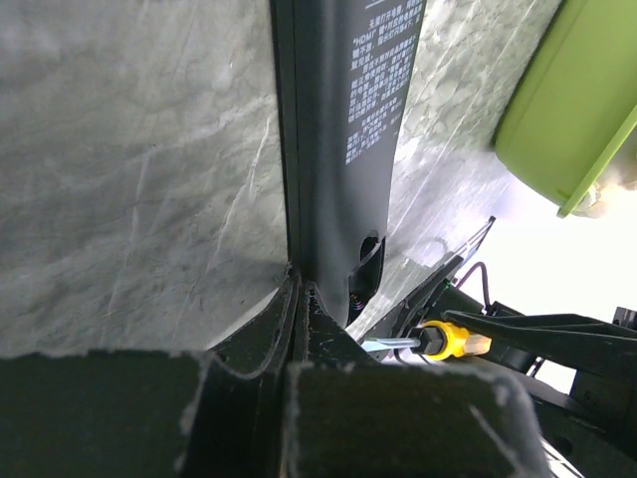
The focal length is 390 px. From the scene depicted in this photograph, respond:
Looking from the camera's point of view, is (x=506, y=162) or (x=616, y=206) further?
(x=506, y=162)

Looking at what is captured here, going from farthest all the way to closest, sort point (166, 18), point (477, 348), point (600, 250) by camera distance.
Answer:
point (600, 250) > point (477, 348) > point (166, 18)

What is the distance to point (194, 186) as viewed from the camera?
91 mm

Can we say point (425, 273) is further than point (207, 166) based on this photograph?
Yes

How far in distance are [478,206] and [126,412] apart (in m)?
0.492

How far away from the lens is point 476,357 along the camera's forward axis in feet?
0.680

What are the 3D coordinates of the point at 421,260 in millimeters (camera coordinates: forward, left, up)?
(371, -99, -18)

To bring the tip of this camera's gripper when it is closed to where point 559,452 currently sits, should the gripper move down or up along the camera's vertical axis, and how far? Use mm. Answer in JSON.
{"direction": "down", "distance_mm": 74}

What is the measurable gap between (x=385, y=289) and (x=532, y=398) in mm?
149

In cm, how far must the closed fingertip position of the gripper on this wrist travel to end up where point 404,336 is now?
37.0

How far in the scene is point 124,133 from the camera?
71mm

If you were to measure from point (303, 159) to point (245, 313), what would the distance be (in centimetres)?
6.6

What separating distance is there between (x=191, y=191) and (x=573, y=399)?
0.187m

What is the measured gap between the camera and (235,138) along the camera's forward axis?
0.093m

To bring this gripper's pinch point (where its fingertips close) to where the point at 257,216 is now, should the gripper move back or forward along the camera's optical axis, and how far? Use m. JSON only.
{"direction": "back", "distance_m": 0.031}

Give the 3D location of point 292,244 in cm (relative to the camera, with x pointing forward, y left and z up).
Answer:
(14.0, 0.9, -0.1)

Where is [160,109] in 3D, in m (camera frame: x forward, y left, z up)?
(0.073, 0.030, 0.025)

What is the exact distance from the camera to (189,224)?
9.7cm

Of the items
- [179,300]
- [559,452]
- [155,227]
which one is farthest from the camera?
[559,452]

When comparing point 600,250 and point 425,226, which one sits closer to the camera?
point 425,226

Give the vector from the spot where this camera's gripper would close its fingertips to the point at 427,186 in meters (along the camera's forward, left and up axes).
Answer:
(0.098, -0.076, 0.053)

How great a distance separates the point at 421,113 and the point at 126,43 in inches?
5.48

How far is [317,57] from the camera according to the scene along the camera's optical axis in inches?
3.27

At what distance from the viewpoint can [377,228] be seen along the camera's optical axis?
0.155 metres

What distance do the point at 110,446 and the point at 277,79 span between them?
0.276ft

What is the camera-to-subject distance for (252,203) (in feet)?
0.368

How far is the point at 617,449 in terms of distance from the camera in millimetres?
148
